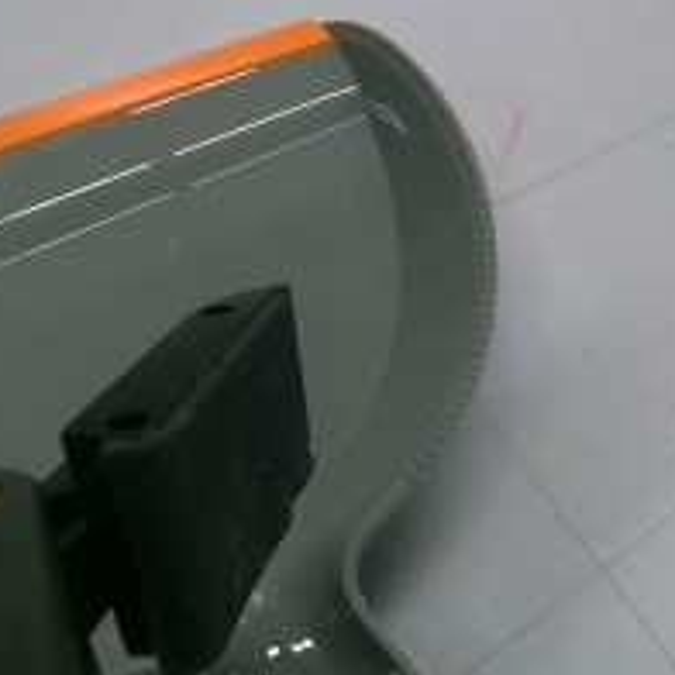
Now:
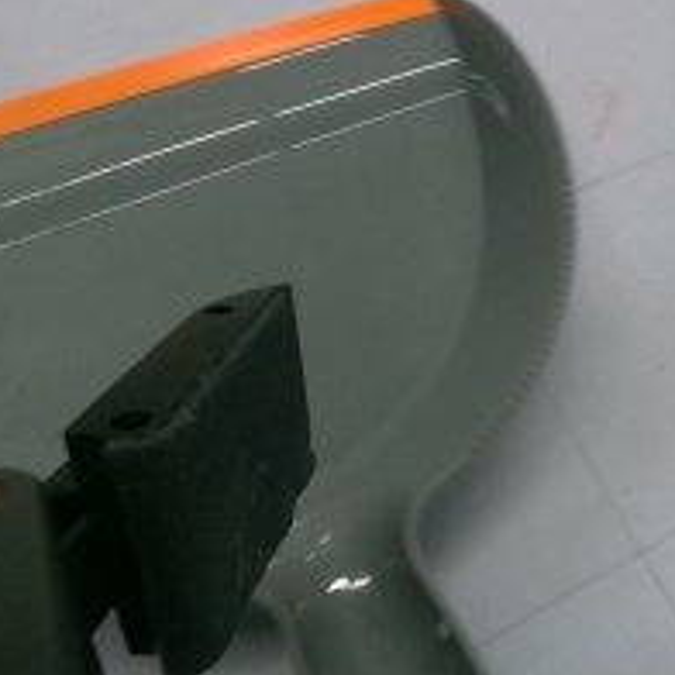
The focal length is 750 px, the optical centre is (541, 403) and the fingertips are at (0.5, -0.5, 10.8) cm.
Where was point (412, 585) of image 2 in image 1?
[359, 635]
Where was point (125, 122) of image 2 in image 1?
[10, 173]
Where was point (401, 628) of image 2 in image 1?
out of view
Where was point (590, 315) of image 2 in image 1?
[520, 330]
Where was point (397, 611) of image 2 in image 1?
[343, 667]
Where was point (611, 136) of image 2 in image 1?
[521, 149]
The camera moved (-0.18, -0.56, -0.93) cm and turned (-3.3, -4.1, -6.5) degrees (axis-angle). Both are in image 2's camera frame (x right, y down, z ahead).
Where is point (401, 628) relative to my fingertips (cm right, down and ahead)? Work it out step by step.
Match in image 1: out of view, so can't triangulate
Depth by eye ≈ 15.8 cm
Right of the camera = (x - centre x) * depth / focal length = (401 - 541) * 15.8 / 750 = -2.9 cm
Down from the camera = (y - centre y) * depth / focal length = (628 - 403) * 15.8 / 750 = 4.7 cm
From the fingertips = (right, down, depth) - fingertips = (-2.9, 4.7, 15.8) - (0.5, -0.5, 10.8) = (-3.4, 5.2, 5.0) cm
Between the fingers? no
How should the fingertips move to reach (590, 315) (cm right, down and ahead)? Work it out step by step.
Match in image 1: (520, 330)
Lens distortion: small
Corrected for the turn = (520, 330) rotated by (3.3, 4.1, 6.5) degrees = (585, 287)
Shift in y = 287 - 315 = -28 px
Pixels from centre = 287 - 403 = -116 px
Depth = (focal length * move down - pixels from centre * move ahead) / shift = (750 * (-0.56) - (-116) * (-0.93)) / (-28) = (-420 - 107.88) / (-28) = -527.88 / (-28) = 18.9 cm
Right of the camera = (x - centre x) * depth / focal length = (590 - 541) * 18.9 / 750 = 1.2 cm
Down from the camera = (y - centre y) * depth / focal length = (315 - 403) * 18.9 / 750 = -2.2 cm
From the fingertips = (right, down, depth) - fingertips = (1.2, -2.2, 18.9) - (0.5, -0.5, 10.8) = (0.7, -1.7, 8.1) cm
Between the fingers? no
